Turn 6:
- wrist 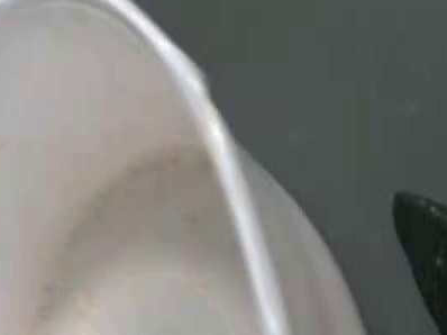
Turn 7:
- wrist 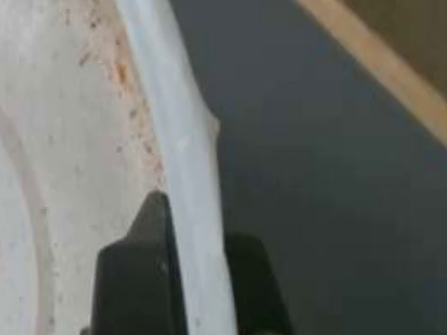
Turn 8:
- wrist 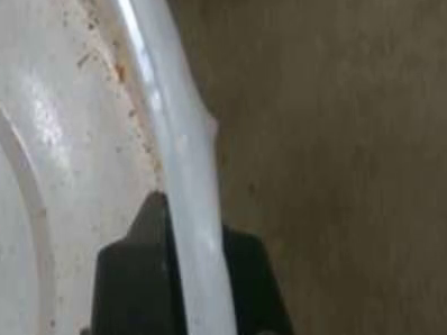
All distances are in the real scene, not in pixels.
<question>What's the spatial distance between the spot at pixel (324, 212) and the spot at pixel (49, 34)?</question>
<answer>approx. 582 mm</answer>
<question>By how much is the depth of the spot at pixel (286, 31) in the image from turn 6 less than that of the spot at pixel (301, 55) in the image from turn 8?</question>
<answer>473 mm</answer>
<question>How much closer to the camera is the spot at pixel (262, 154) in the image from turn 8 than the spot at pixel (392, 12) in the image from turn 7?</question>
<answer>206 mm</answer>
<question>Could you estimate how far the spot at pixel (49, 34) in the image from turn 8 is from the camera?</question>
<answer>approx. 160 mm</answer>
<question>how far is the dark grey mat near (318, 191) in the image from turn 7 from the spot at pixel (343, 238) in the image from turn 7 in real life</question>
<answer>approx. 19 mm</answer>
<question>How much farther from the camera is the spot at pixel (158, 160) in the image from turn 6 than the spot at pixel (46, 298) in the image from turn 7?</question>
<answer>83 mm</answer>
